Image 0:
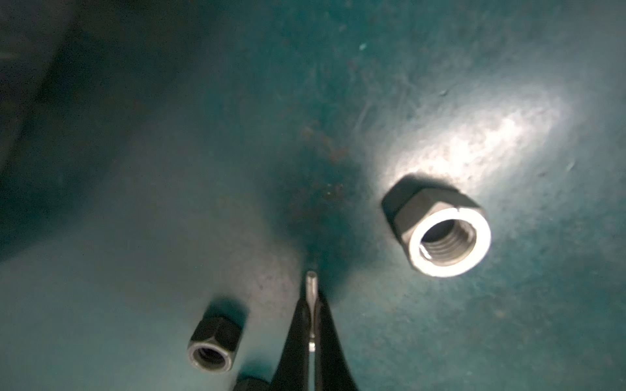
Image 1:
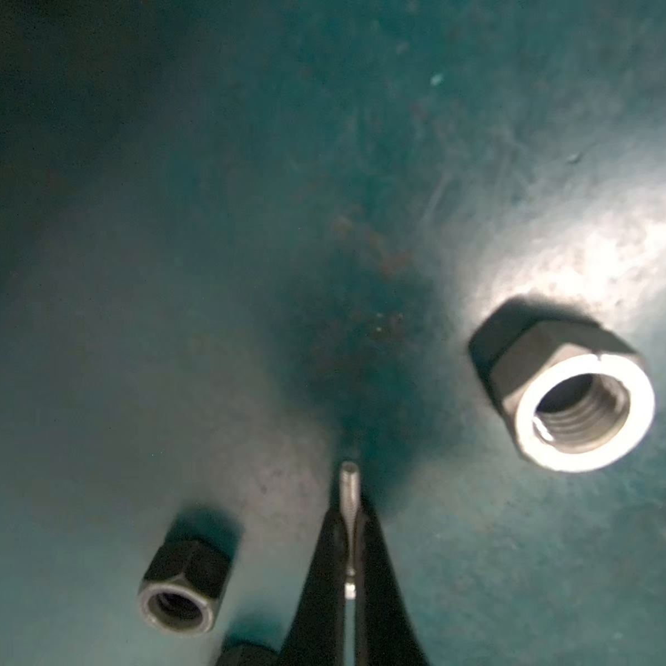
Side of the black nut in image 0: left.
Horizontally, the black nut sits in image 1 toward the left.
